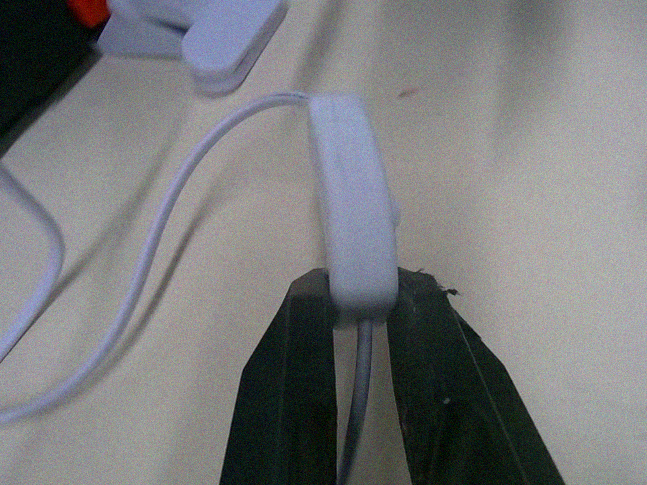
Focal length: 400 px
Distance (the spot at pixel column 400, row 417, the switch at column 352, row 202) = 0.047 m
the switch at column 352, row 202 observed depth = 0.083 m
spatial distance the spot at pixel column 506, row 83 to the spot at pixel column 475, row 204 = 0.058 m
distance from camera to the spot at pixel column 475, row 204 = 0.131 m
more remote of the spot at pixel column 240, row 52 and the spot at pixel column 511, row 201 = the spot at pixel column 240, row 52
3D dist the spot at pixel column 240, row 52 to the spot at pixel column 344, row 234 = 0.137 m
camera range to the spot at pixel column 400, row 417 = 0.084 m
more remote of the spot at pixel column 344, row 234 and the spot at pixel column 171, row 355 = the spot at pixel column 171, row 355
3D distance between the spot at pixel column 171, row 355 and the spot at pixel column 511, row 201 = 0.121 m
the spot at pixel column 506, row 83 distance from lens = 0.153 m
